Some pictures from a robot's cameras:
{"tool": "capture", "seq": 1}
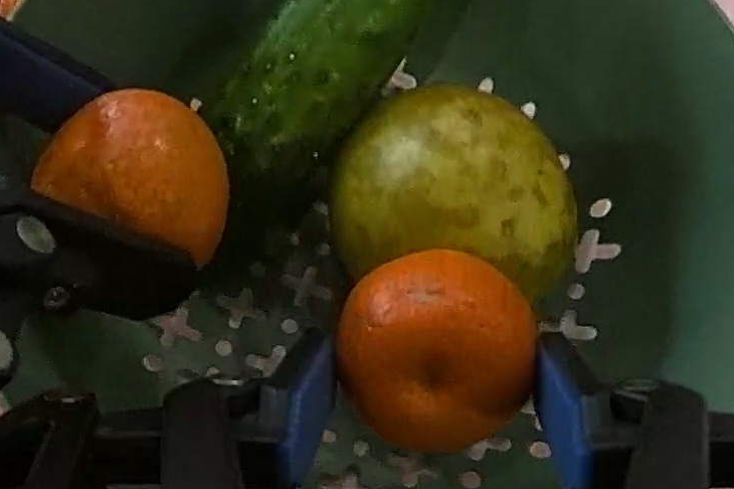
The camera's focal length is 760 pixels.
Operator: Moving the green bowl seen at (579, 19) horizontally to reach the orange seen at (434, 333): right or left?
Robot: left
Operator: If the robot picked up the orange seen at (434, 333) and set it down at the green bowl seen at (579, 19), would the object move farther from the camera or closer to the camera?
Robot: farther
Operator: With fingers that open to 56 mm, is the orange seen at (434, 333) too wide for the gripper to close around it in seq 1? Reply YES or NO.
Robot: NO
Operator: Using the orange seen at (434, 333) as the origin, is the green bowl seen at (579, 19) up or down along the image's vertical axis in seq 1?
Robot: up
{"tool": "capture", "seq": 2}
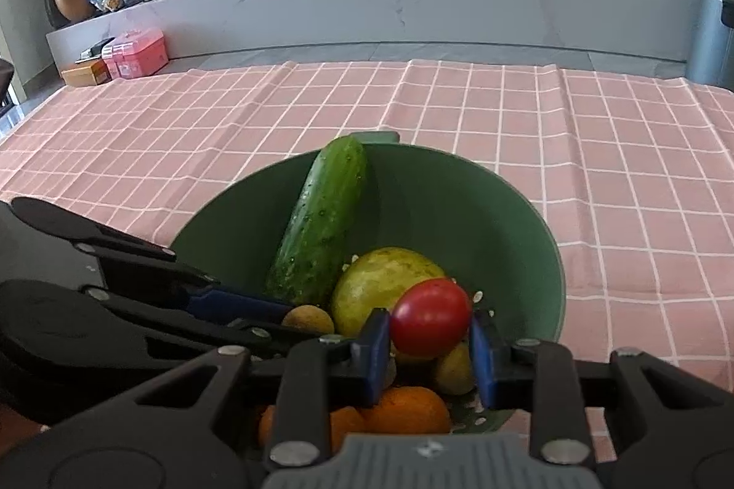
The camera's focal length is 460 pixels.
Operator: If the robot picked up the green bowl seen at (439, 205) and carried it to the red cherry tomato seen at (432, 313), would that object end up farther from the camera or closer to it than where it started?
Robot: closer
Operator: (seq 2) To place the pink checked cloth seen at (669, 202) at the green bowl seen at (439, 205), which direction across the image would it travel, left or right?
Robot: left
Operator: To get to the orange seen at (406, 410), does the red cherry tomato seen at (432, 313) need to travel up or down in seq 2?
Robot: down
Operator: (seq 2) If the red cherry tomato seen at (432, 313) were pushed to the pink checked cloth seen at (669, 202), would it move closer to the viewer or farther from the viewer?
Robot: farther
